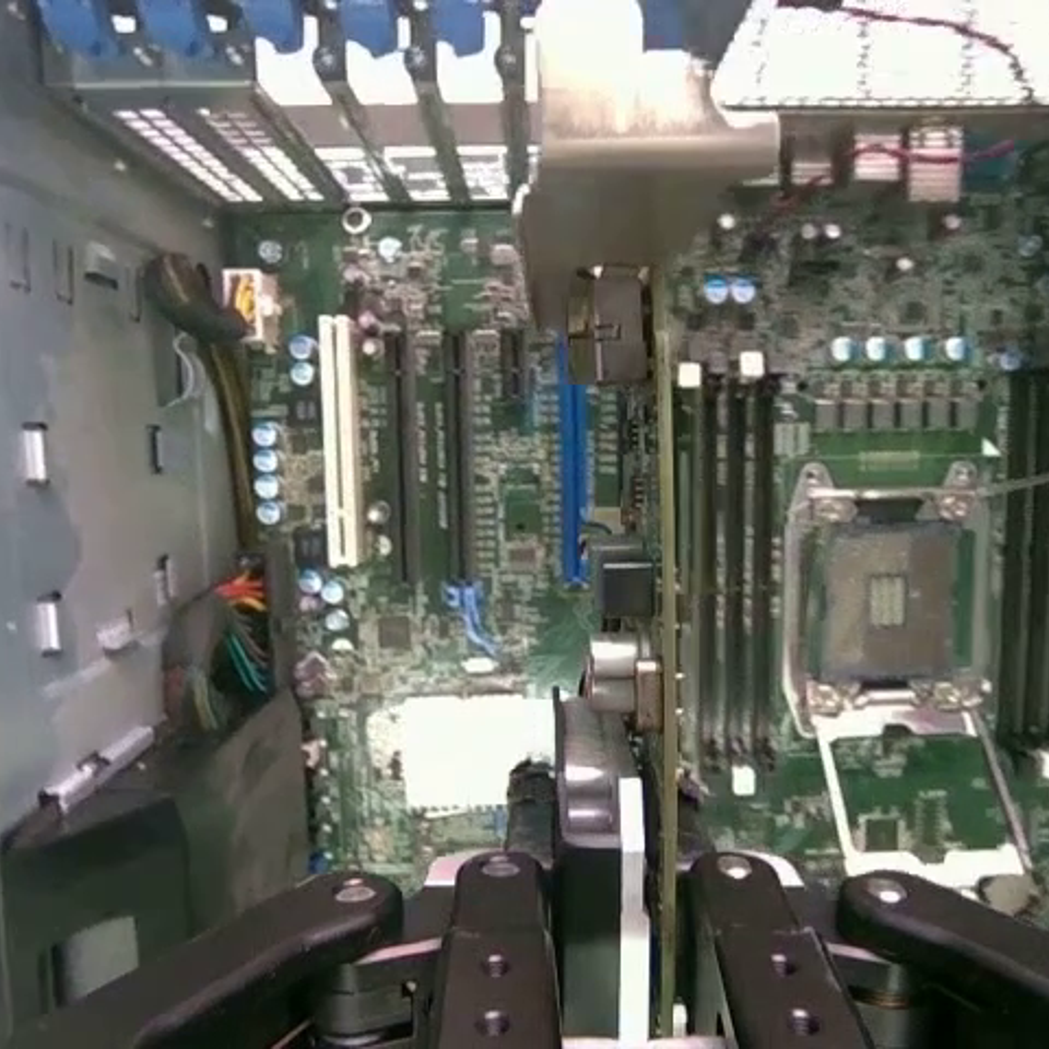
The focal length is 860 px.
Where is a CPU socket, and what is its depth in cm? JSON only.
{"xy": [888, 567], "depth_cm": 31.6}
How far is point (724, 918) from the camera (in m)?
0.093
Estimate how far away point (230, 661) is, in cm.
27.6
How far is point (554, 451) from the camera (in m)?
0.310
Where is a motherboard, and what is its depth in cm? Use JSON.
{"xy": [901, 376], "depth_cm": 31.0}
